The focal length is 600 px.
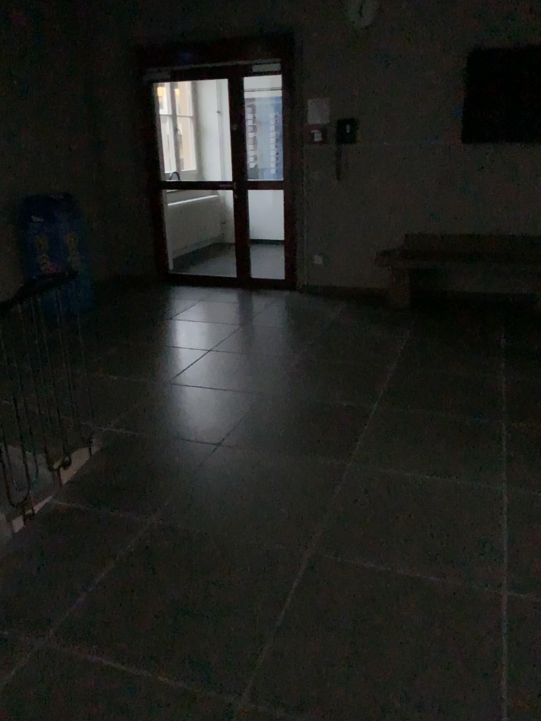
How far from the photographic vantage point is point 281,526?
7.88 feet

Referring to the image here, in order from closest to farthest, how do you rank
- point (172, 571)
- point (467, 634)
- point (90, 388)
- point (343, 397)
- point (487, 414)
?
point (467, 634)
point (172, 571)
point (487, 414)
point (343, 397)
point (90, 388)

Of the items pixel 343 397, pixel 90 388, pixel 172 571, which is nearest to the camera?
pixel 172 571

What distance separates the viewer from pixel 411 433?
311 cm

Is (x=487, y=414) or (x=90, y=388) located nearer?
(x=487, y=414)

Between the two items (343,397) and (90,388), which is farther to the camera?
(90,388)

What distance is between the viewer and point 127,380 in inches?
156

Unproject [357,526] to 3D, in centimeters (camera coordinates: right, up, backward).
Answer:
(35, -70, -239)

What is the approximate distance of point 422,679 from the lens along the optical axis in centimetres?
170

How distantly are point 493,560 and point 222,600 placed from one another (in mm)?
991

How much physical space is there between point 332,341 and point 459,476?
2010mm

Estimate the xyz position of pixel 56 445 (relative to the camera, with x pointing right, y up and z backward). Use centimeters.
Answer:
(-111, -48, -312)

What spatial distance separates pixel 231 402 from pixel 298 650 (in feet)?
6.20

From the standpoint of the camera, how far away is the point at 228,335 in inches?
188

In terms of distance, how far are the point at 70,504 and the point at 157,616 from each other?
0.84 meters

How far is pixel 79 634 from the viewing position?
1900 millimetres

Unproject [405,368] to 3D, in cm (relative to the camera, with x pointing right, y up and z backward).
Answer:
(91, -11, -397)

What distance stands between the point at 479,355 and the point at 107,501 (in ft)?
8.97

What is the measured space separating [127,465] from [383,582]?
1.40 metres

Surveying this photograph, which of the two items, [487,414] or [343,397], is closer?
[487,414]

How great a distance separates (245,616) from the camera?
1.95m

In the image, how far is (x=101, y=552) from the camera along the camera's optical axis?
2.29 m

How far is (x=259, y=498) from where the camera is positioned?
2598 millimetres
